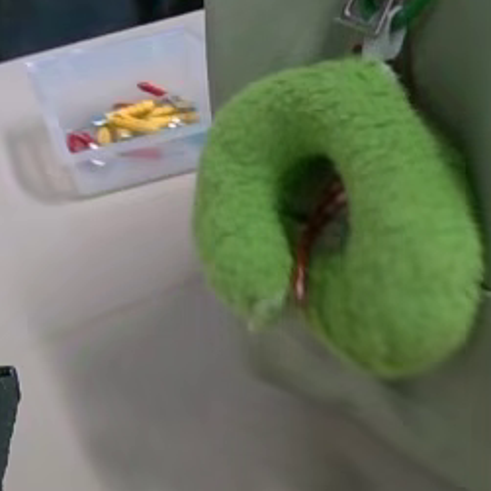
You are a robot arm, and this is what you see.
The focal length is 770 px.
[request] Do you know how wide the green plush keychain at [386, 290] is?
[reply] Best guess: 5.1 cm.
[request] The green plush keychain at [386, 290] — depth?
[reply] It's roughly 13.6 cm from the lens.
